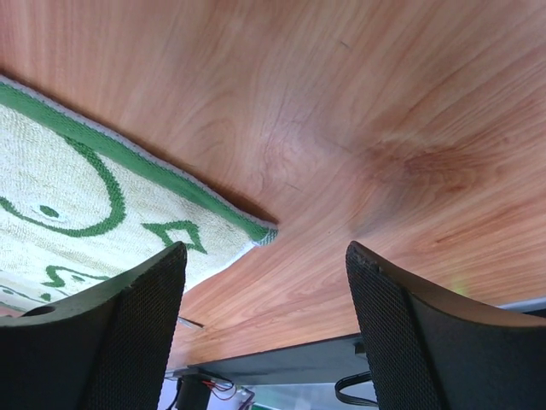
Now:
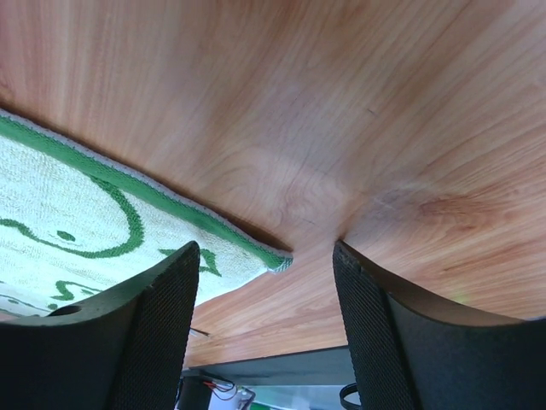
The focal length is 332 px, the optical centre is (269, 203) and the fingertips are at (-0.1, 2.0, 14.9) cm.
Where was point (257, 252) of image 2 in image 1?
[240, 222]
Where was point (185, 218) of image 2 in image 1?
[164, 184]
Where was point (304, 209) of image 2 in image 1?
[285, 171]
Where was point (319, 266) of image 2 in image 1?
[306, 240]
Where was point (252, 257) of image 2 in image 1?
[237, 230]
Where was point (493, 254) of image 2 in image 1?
[486, 221]
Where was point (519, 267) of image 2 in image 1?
[515, 236]
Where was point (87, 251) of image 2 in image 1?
[72, 229]
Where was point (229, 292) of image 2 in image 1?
[217, 274]
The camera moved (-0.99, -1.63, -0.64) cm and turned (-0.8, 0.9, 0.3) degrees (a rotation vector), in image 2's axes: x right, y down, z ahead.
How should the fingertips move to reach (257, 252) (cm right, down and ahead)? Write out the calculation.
Match in image 1: (240, 222)
Lens distortion: small
Without the rotation = (240, 222) rotated by (0.8, -0.9, -0.3) degrees = (235, 218)
Shift in y = 218 - 252 = -34 px
Pixels from centre = 218 - 203 = 15 px
Depth = (focal length * move down - pixels from centre * move ahead) / shift = (332 * (-1.63) - 15 * (-0.64)) / (-34) = (-541.16 - (-9.6)) / (-34) = -531.56 / (-34) = 15.6 cm
Right of the camera = (x - centre x) * depth / focal length = (257 - 269) * 15.6 / 332 = -0.6 cm
Down from the camera = (y - centre y) * depth / focal length = (252 - 203) * 15.6 / 332 = 2.3 cm
Offset = (right, down, depth) - fingertips = (-0.6, 2.3, 15.6) - (-0.1, 2.0, 14.9) = (-0.5, 0.3, 0.7) cm
Between the fingers? yes
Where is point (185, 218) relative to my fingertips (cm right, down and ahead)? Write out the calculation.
Match in image 1: (164, 184)
Lens distortion: small
Without the rotation = (164, 184) rotated by (0.8, -0.9, -0.3) degrees = (158, 180)
Shift in y = 180 - 218 = -38 px
Pixels from centre = 180 - 203 = -23 px
Depth = (focal length * move down - pixels from centre * move ahead) / shift = (332 * (-1.63) - (-23) * (-0.64)) / (-38) = (-541.16 - 14.72) / (-38) = -555.88 / (-38) = 14.6 cm
Right of the camera = (x - centre x) * depth / focal length = (185 - 269) * 14.6 / 332 = -3.7 cm
Down from the camera = (y - centre y) * depth / focal length = (218 - 203) * 14.6 / 332 = 0.7 cm
Offset = (right, down, depth) - fingertips = (-3.7, 0.7, 14.6) - (-0.1, 2.0, 14.9) = (-3.6, -1.3, -0.3) cm
Between the fingers? maybe
